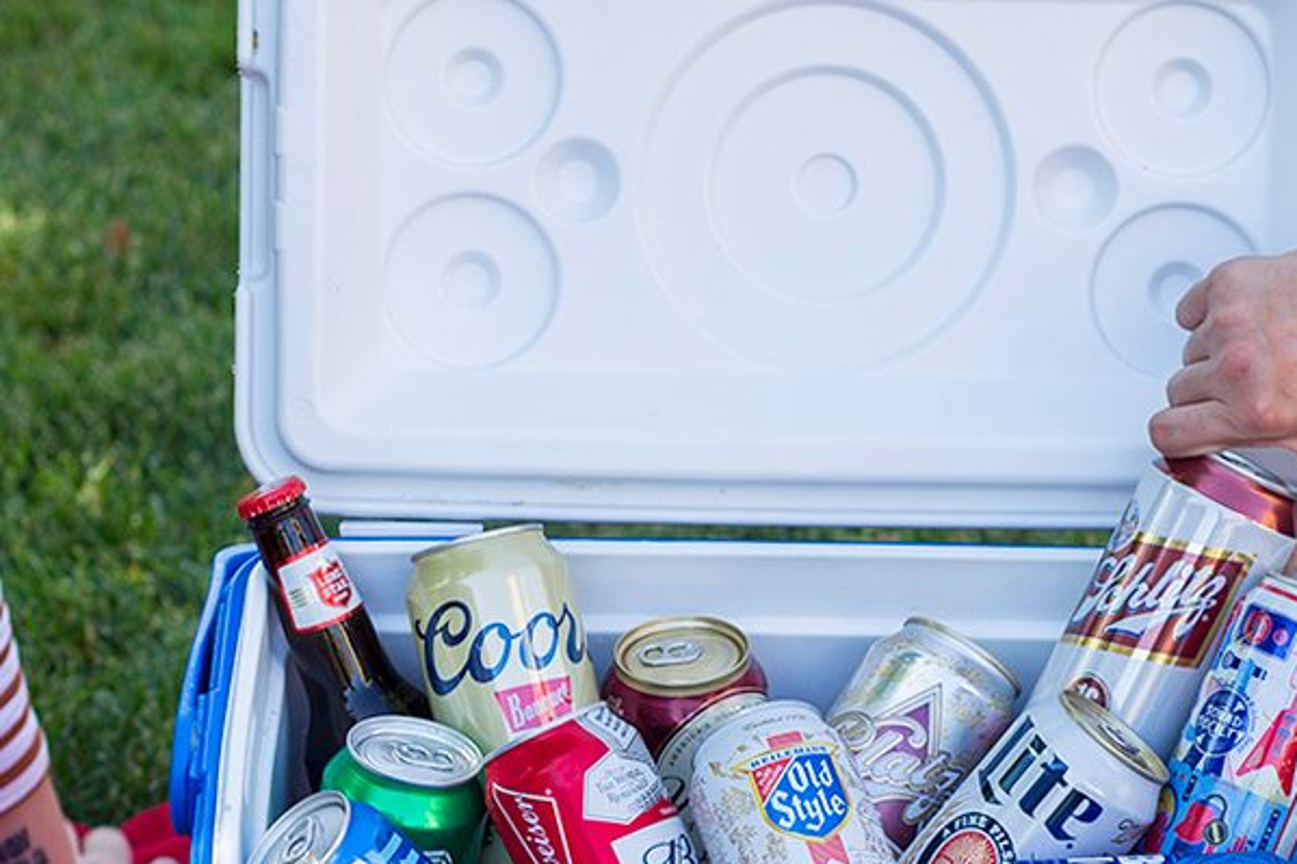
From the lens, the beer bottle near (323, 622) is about 148.4 centimetres away.
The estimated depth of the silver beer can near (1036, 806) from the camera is 141.2 centimetres.
